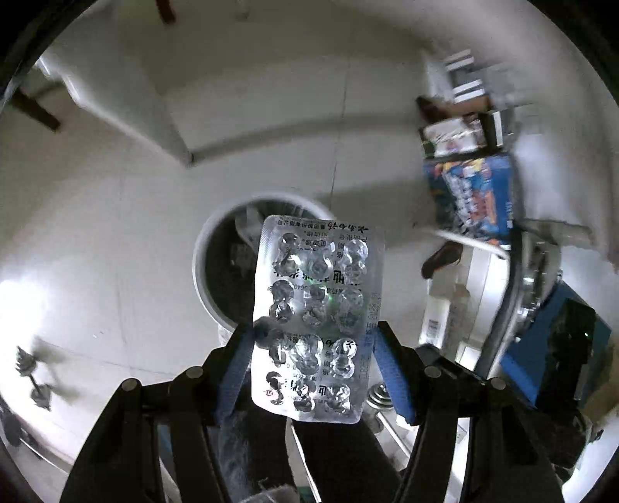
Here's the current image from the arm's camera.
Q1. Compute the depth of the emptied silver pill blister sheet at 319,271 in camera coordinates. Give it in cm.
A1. It's 12.3 cm away.

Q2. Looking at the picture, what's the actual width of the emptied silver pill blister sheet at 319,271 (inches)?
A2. Maybe 2.6 in.

